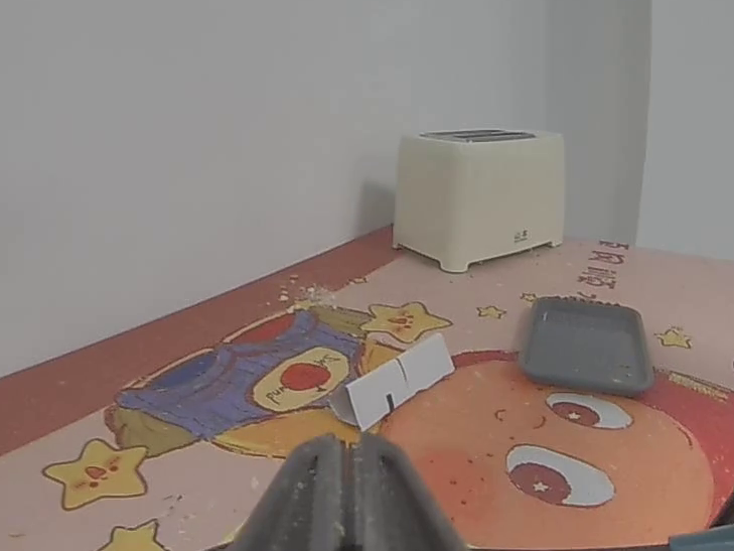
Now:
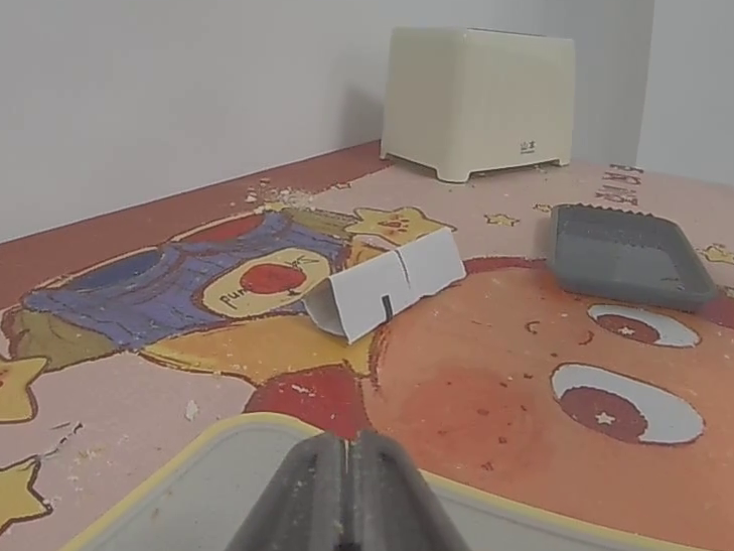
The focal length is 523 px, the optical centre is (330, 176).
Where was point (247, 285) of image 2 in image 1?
[285, 383]
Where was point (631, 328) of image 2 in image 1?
[578, 413]
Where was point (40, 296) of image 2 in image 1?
[129, 396]
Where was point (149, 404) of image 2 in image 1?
[225, 480]
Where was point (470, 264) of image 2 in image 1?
[459, 359]
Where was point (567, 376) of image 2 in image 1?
[518, 454]
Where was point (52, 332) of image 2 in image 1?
[145, 426]
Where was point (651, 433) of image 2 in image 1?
[572, 498]
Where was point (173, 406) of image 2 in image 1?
[242, 481]
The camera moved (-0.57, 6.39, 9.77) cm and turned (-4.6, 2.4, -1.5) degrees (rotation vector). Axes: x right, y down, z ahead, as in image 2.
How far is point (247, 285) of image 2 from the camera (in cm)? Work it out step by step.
Same point in image 1: (285, 383)
Lens distortion: too large to triangulate
Depth by eye ≈ 30.5 cm
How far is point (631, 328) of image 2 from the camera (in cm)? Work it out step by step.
Same point in image 1: (578, 413)
Lens distortion: too large to triangulate
Depth by eye ≈ 25.8 cm
